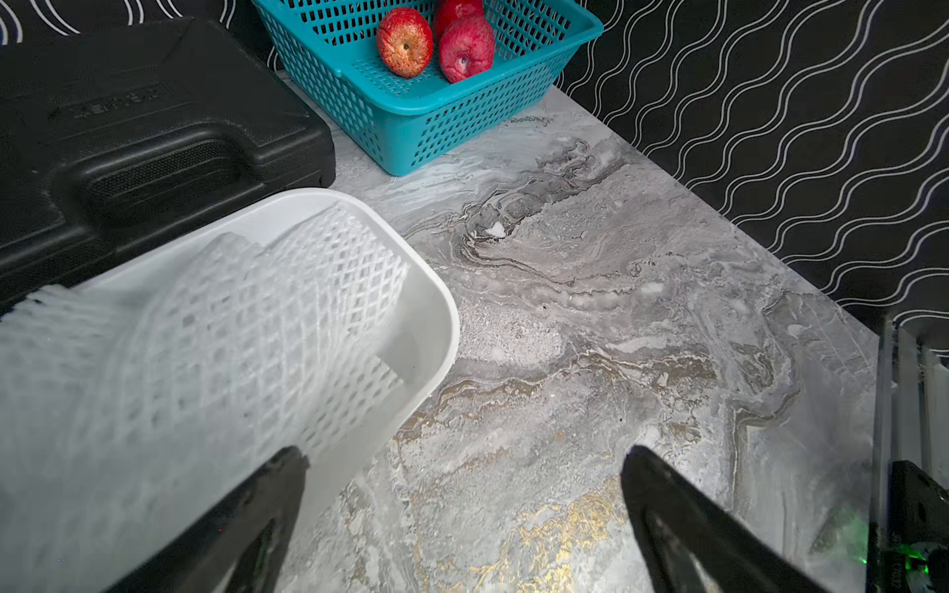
In the tool frame, the up-or-down offset from the tool line to the red apple at x=466, y=48 is 143 mm up.
For the fingertips to be even with the red apple at x=466, y=48, the arm must advance 423 mm.
The off-center distance of the red apple at x=466, y=48 from the gripper centerline is 1 mm to the left.
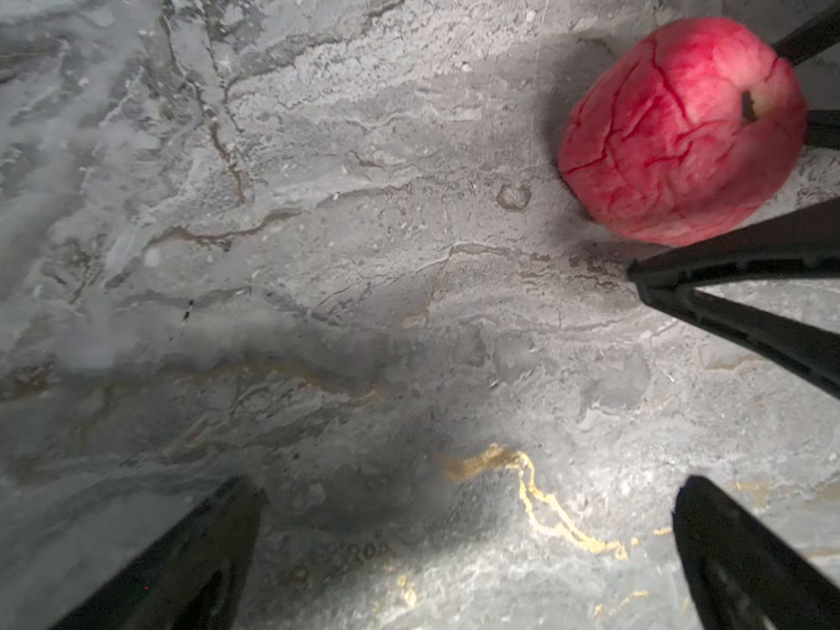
In the tool frame, the up-or-down offset from the tool line to the round red apple at x=685, y=130 is 62 mm up.
For the fingertips to be even with the round red apple at x=685, y=130, the arm must advance 66 mm.
The off-center distance of the round red apple at x=685, y=130 from the gripper centerline is 62 mm to the right.
